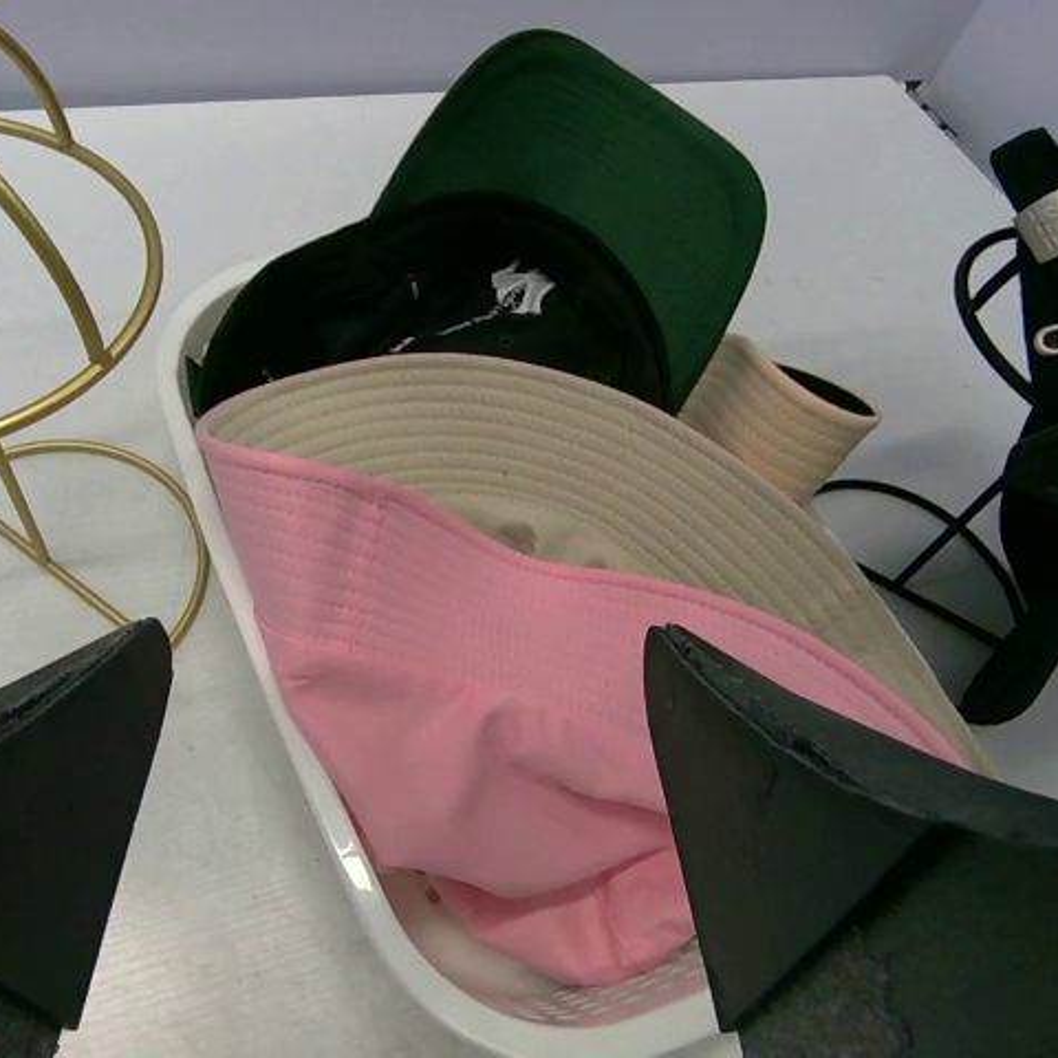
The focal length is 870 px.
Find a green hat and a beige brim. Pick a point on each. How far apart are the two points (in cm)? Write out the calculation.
Green hat: at (543, 122), depth: about 38.9 cm
Beige brim: at (503, 441), depth: about 35.6 cm
Offset in the image plane: about 15.0 cm
Depth offset = 38.9 - 35.6 = 3.3 cm
Straight-line distance = sqrt(offset in the image plane^2 + depth offset^2) = sqrt(15.0^2 + 3.3^2) = 15.4 cm
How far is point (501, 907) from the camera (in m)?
0.309
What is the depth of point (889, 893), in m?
0.070
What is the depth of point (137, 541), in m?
0.414
